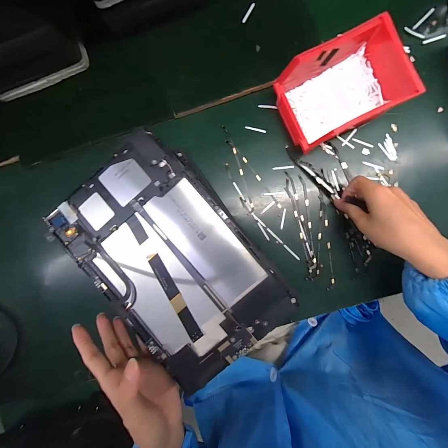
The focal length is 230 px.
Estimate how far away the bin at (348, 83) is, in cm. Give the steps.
Edge pixels: (279, 115), (406, 52)
Physical size ≈ 19.0 cm
Apparent size = sqrt((406 - 279)^2 + (115 - 52)^2) = 142 px
Distance = focal length * physical size / apparent size = 230 * 19.0 / 142 = 30.8 cm
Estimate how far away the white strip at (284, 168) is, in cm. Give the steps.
Edge pixels: (272, 169), (294, 166)
Physical size ≈ 3.4 cm
Apparent size = sqrt((294 - 272)^2 + (169 - 166)^2) = 22 px
Distance = focal length * physical size / apparent size = 230 * 3.4 / 22 = 35.5 cm
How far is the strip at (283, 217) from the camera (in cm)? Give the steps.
Edge pixels: (285, 208), (281, 230)
Physical size ≈ 3.3 cm
Apparent size = sqrt((285 - 281)^2 + (230 - 208)^2) = 22 px
Distance = focal length * physical size / apparent size = 230 * 3.3 / 22 = 34.5 cm
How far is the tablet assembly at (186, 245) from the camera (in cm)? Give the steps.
Edge pixels: (98, 171), (248, 349)
Physical size ≈ 23.9 cm
Apparent size = sqrt((248 - 98)^2 + (349 - 171)^2) = 233 px
Distance = focal length * physical size / apparent size = 230 * 23.9 / 233 = 23.6 cm
